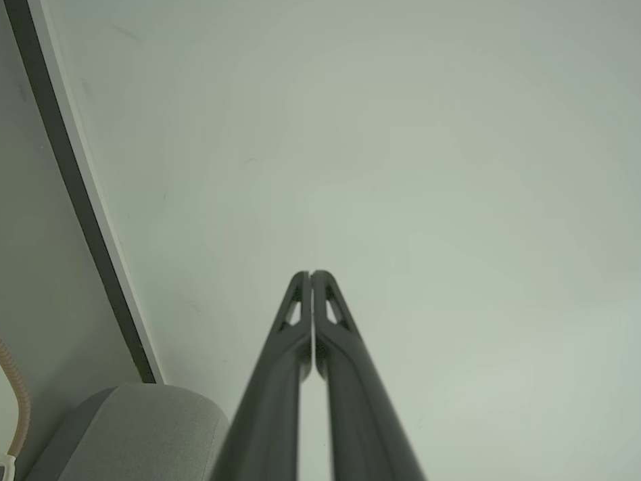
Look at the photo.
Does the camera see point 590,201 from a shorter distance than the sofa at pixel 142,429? No
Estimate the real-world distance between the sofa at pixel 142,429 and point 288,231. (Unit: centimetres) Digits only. 45.8
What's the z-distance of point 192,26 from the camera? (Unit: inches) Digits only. 20.4
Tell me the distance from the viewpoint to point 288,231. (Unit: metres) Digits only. 0.697
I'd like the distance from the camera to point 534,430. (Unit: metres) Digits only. 1.030
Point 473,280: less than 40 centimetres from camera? No
